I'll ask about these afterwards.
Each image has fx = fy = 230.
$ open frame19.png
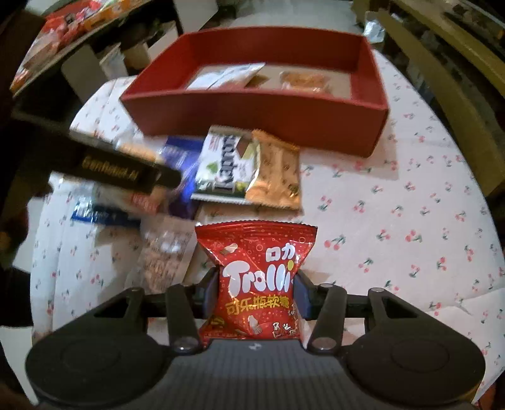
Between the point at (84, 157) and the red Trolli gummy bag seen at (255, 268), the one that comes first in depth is the point at (84, 157).
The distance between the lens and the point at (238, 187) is 19.9 centimetres.
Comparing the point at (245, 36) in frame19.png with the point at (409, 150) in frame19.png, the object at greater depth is the point at (245, 36) in frame19.png.
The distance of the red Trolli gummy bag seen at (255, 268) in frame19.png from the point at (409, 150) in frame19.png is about 22.6 centimetres.
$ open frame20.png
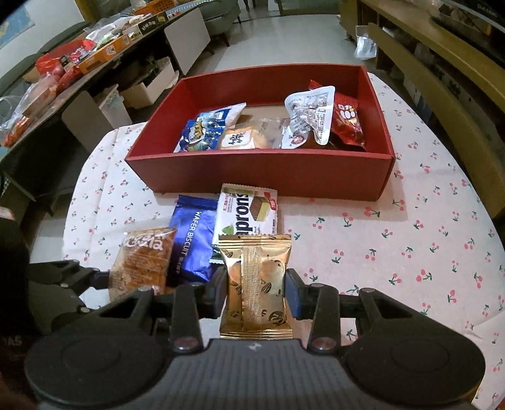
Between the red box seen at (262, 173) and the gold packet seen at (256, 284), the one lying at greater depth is the red box.
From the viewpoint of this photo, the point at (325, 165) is 19.6 centimetres away.
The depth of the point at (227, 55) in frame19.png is 31.4 centimetres.
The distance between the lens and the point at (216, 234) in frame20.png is 21.5 centimetres.
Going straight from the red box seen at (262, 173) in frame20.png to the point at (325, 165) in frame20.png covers 6.1 centimetres.
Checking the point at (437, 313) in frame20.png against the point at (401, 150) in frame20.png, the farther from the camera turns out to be the point at (401, 150) in frame20.png.
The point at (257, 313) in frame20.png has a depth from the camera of 13.1 centimetres.
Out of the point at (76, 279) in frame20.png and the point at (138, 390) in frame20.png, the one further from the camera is the point at (76, 279) in frame20.png.
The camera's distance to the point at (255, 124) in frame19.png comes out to 22.0 centimetres.
